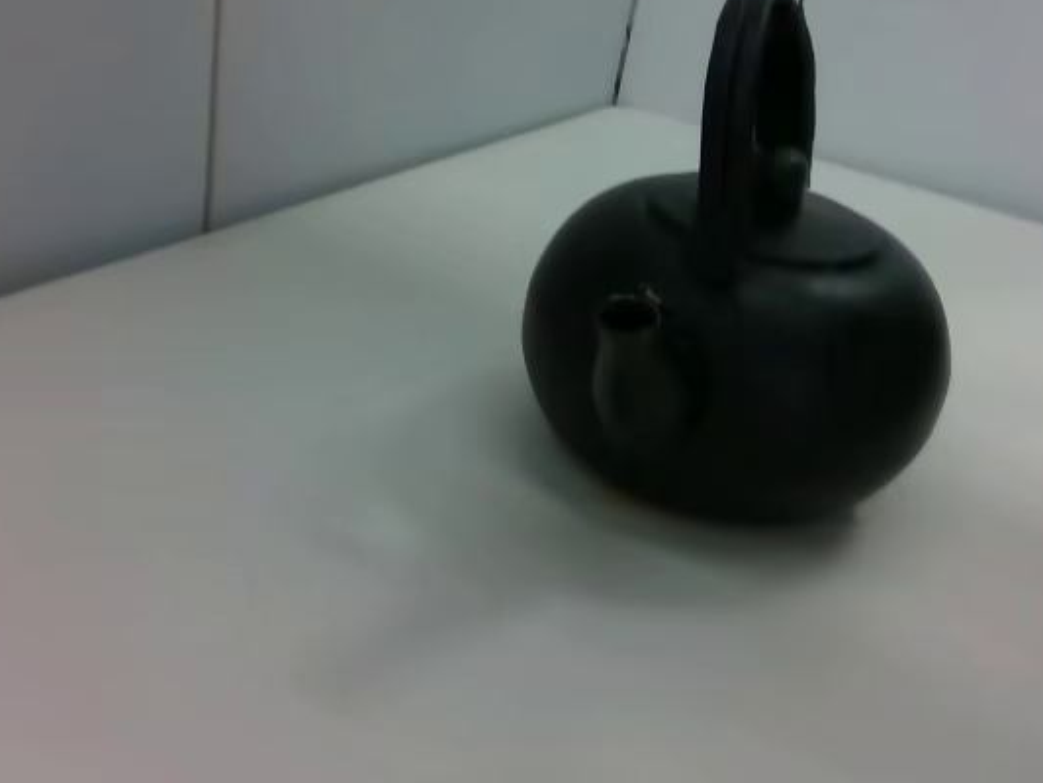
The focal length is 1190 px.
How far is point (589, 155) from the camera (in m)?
0.728
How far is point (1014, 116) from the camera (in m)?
0.727
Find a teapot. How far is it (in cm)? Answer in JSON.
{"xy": [736, 347], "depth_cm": 32.7}
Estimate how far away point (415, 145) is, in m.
0.654
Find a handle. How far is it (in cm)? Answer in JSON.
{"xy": [748, 147], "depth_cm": 32.4}
